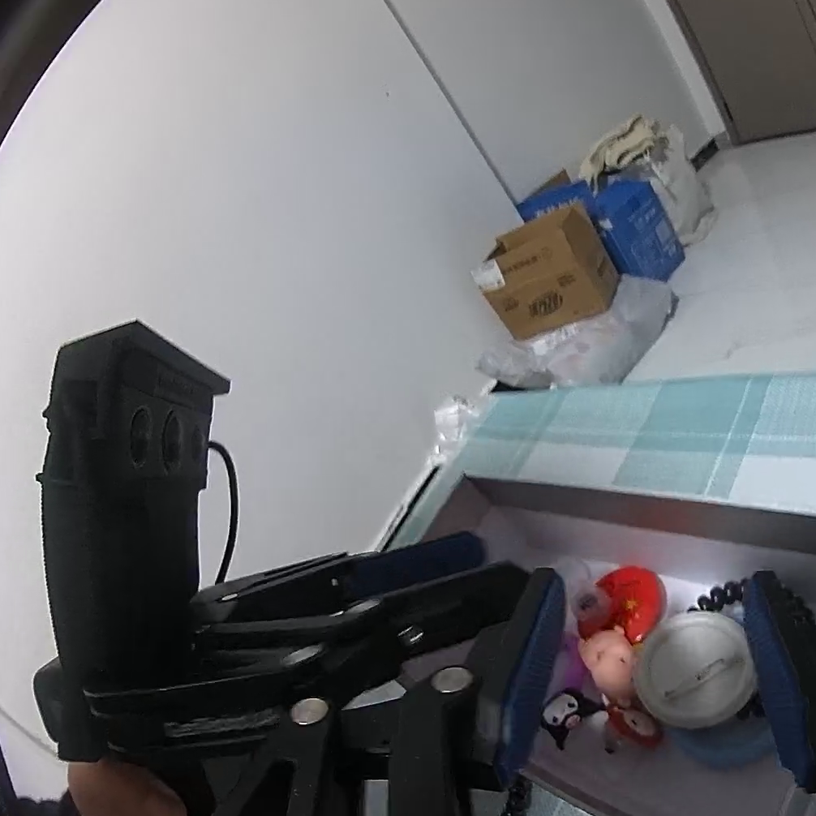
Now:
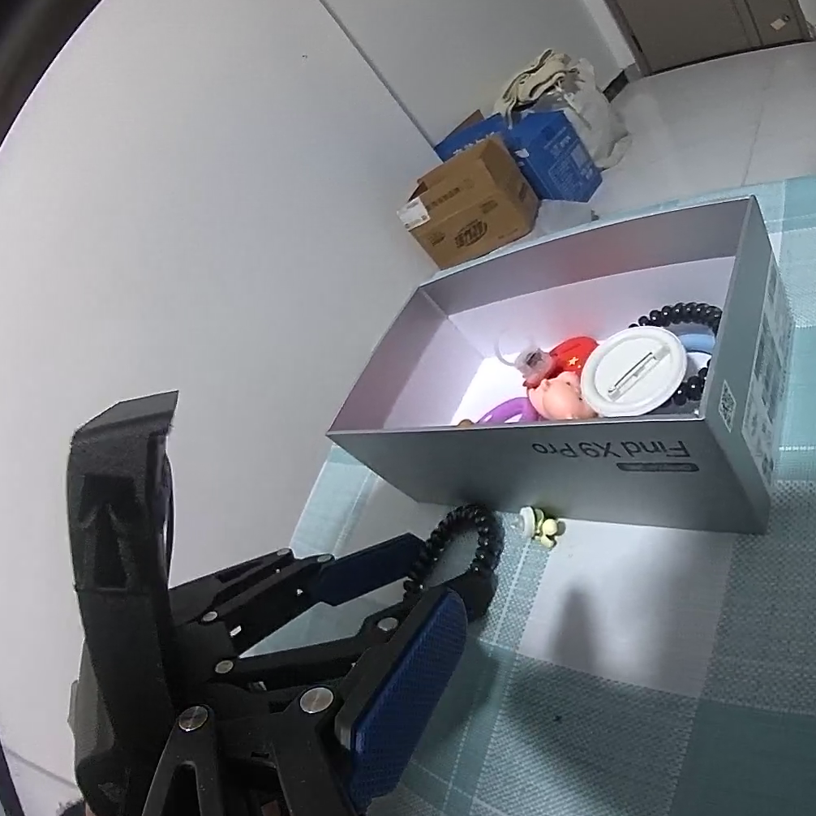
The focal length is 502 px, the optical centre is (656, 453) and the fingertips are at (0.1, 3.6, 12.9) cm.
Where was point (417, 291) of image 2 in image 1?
[463, 479]
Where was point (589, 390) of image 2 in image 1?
[643, 681]
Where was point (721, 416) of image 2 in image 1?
out of view
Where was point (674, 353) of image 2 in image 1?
[745, 664]
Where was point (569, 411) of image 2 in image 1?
[620, 692]
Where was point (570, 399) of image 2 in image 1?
[622, 680]
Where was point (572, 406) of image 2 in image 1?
[623, 687]
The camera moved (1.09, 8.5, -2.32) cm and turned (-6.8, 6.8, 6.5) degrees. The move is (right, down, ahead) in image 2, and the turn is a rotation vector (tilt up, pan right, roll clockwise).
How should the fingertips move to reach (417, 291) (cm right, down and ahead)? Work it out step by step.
In image 1: (463, 479)
Lens distortion: too large to triangulate
Depth ≈ 23.5 cm
Right of the camera ≈ -12.8 cm
Down from the camera ≈ -8.6 cm
From the fingertips = (right, down, depth) − fingertips = (-12.8, -8.6, 23.5) − (0.1, 3.6, 12.9) = (-12.9, -12.2, 10.6) cm
Between the fingers? no
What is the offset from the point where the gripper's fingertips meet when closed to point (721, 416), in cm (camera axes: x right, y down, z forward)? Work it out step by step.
In image 1: out of view, so can't triangulate
Depth ≈ 11.9 cm
Right of the camera = (x − centre x) × depth / focal length = (721 − 656) × 11.9 / 502 = 1.5 cm
Down from the camera = (y − centre y) × depth / focal length = (416 − 453) × 11.9 / 502 = -0.9 cm
From the fingertips = (right, down, depth) − fingertips = (1.5, -0.9, 11.9) − (0.1, 3.6, 12.9) = (1.4, -4.5, -1.0) cm
Between the fingers? no
